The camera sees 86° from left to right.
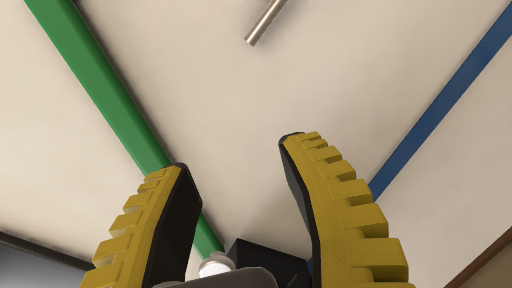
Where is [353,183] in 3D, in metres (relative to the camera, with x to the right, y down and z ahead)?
(0.032, 0.013, 0.091)

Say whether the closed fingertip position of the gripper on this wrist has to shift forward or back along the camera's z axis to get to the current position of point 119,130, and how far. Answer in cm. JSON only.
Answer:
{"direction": "forward", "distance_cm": 13.5}

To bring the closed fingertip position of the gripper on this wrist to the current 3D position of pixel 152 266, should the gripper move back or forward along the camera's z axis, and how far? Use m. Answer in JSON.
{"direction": "back", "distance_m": 0.056}

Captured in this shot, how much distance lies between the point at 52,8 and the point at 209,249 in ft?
0.974

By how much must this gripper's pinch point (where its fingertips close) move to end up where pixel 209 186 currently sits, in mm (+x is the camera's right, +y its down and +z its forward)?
(-47, 34, 193)

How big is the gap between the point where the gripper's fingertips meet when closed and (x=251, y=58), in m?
0.165

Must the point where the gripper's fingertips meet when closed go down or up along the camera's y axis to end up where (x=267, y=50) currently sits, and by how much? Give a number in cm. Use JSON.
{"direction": "up", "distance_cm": 10.8}

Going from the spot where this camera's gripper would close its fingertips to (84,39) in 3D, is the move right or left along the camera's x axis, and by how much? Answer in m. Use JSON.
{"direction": "left", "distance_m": 0.139}

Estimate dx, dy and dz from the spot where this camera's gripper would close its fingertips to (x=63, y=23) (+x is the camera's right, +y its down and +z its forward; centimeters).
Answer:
(-15.2, -11.7, 9.1)

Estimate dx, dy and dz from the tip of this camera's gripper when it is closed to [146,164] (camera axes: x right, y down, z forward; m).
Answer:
(-0.108, 0.005, 0.154)

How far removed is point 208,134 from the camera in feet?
0.999

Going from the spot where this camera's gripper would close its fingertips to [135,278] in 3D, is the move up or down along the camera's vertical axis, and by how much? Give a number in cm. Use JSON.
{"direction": "down", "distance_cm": 2.2}

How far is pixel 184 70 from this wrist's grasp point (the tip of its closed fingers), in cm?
17.0

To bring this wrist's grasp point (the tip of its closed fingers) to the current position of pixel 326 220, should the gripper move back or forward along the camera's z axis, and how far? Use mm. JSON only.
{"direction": "back", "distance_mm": 60}

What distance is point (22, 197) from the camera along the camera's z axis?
32.4 cm

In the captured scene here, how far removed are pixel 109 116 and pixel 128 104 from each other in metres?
0.022

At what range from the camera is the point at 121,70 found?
0.882 ft

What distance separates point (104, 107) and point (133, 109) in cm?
2.6

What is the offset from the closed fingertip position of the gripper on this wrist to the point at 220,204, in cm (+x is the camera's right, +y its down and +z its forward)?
(-3.6, 5.9, 20.6)

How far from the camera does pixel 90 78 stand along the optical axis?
9.95 inches
